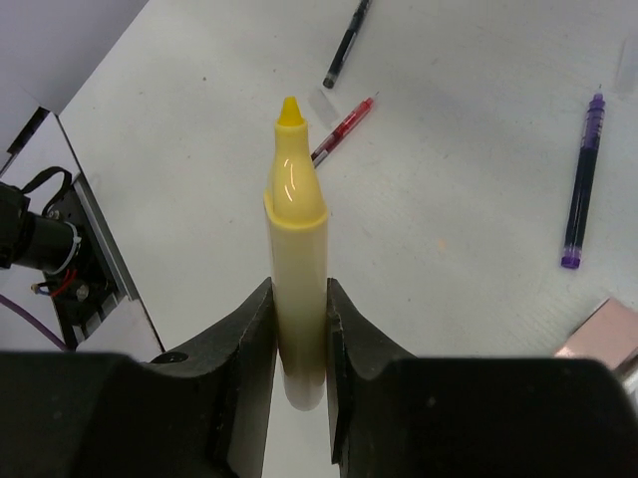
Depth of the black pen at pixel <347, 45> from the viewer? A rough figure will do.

364 millimetres.

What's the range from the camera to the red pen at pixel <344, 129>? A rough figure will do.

336 millimetres.

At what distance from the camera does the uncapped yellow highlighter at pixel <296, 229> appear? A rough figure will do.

88 millimetres.

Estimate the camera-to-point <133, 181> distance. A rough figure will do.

472 millimetres.

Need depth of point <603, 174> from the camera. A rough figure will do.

238 millimetres.

